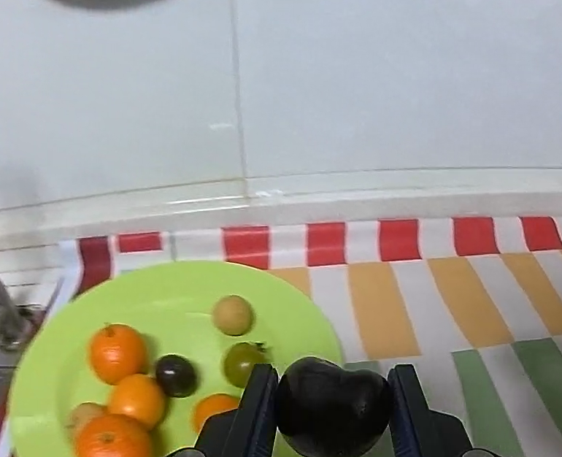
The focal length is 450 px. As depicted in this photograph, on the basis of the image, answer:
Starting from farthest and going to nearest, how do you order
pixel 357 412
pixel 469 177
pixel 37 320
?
pixel 469 177 > pixel 37 320 > pixel 357 412

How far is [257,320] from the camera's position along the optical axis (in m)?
0.307

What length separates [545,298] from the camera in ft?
1.037

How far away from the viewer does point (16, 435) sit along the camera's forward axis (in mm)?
216

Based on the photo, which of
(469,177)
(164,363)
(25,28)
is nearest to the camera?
(164,363)

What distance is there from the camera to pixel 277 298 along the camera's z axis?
12.40 inches

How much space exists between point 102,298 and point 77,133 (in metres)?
0.142

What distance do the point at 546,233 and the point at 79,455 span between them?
426mm

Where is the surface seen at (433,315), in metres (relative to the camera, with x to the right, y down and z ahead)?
(0.112, 0.064, 0.314)

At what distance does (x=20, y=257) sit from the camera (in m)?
0.390

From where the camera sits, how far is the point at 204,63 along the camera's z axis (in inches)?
13.02

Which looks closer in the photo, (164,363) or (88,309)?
(164,363)

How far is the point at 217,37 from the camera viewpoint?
1.052 feet

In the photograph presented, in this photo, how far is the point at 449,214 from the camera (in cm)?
39.2

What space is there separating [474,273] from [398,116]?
14.7 cm

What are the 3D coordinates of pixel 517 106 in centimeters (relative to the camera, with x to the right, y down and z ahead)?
(21.1, -11.5, 35.6)

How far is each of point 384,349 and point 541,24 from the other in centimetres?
30.7

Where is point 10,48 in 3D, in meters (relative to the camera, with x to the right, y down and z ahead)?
(-0.229, -0.152, 0.305)

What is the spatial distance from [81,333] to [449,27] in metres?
0.367

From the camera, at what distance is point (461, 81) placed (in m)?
0.344

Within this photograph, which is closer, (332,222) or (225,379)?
(225,379)

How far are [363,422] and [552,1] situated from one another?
38.4 centimetres

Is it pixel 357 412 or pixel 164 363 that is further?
pixel 164 363
